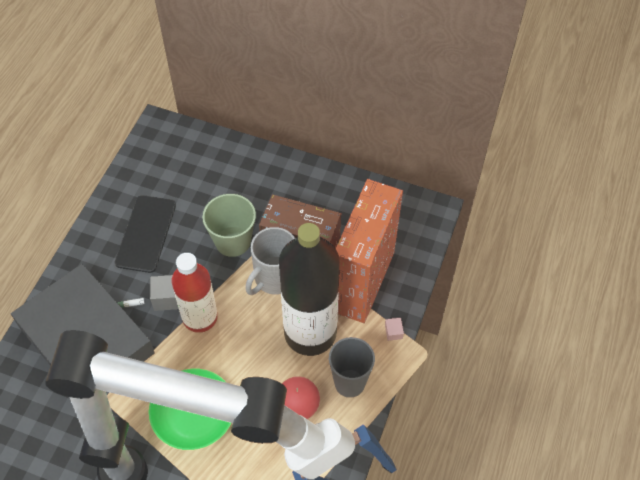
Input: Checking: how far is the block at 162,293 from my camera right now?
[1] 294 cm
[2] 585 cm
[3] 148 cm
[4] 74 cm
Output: 3
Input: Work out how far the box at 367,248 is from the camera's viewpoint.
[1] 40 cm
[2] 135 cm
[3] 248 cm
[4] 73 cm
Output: 2
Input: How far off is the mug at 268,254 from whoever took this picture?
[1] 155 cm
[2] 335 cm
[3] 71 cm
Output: 1
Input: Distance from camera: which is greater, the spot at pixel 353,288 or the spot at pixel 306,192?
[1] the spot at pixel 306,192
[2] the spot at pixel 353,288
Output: 1
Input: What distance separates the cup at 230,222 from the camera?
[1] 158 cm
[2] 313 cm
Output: 1
